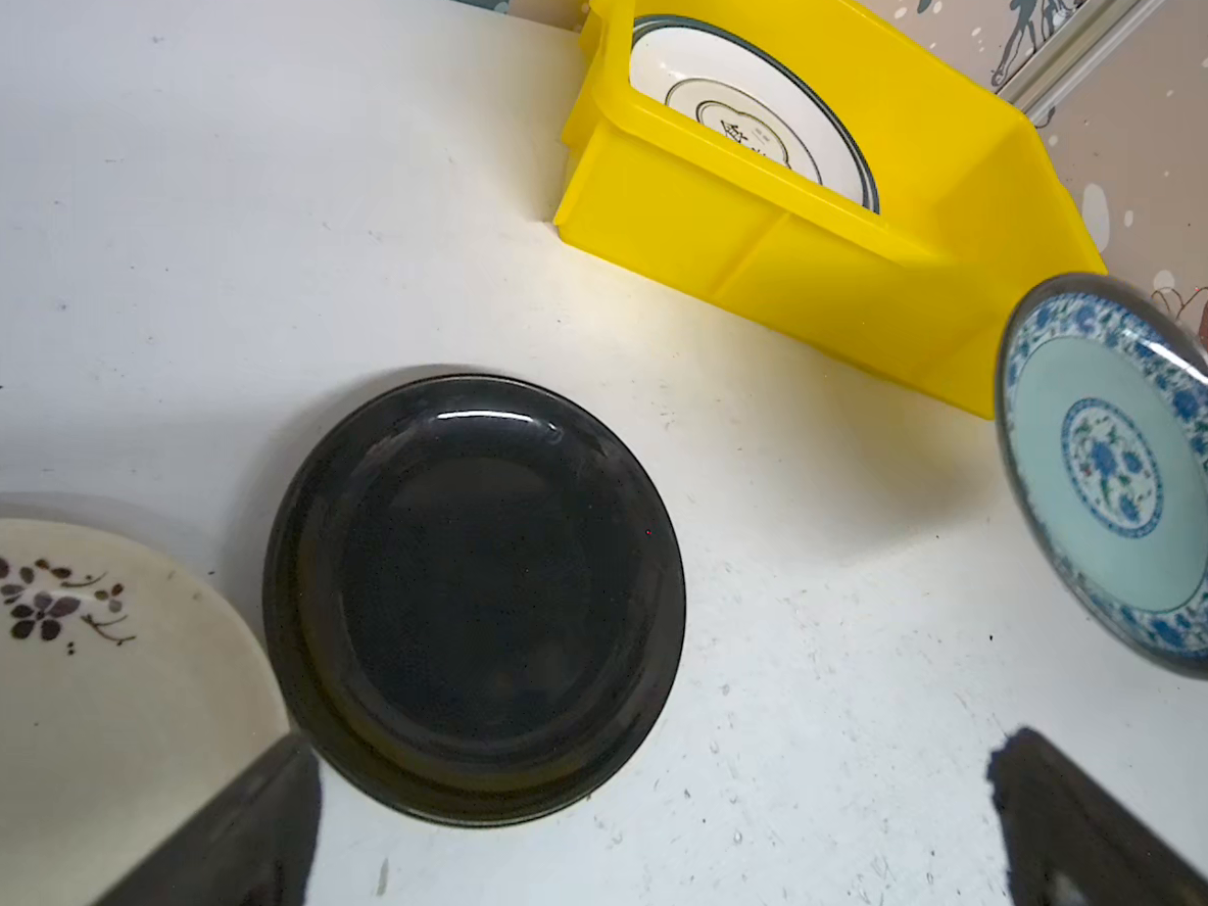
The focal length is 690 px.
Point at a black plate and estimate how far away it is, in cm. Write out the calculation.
Location: (472, 561)
Endpoints: (264, 600), (684, 600)
Size in the image = 684 - 264 = 420 px
Real size: about 15.1 cm
Distance from the camera = focal length * real size / size in the image = 690 * 15.1 / 420 = 24.8 cm
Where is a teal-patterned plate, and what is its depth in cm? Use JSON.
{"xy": [1132, 446], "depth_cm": 29.2}
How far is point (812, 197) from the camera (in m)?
0.33
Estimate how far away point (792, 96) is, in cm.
48.8
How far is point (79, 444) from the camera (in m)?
0.22
